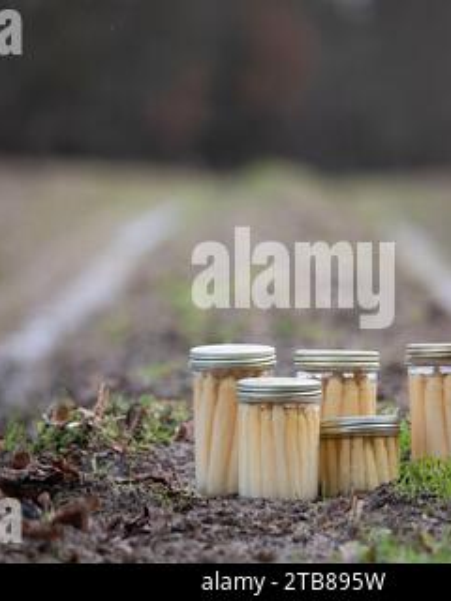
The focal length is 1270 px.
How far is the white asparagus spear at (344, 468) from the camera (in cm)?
799.6
